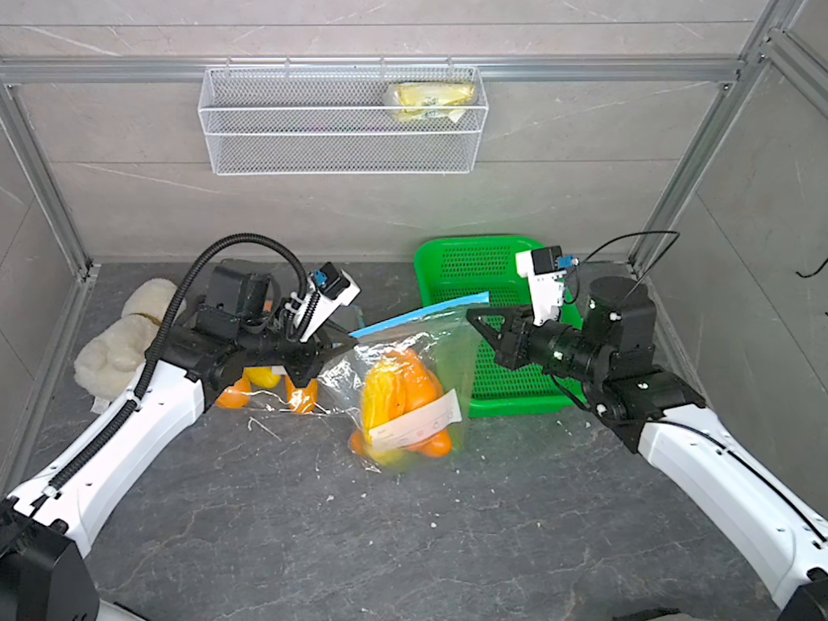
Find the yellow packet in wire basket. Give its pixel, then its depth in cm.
(417, 101), 86.4 cm
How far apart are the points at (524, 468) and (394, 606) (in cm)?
30.3
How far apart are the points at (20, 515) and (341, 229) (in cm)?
85.4
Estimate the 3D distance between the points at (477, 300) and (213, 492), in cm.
50.2
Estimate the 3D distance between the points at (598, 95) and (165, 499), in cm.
96.6
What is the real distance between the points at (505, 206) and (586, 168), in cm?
16.0
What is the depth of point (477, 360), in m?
0.807
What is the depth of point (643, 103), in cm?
100.2
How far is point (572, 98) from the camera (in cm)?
99.9
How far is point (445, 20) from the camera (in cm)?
89.7
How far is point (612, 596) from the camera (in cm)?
82.2
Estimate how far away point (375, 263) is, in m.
1.234
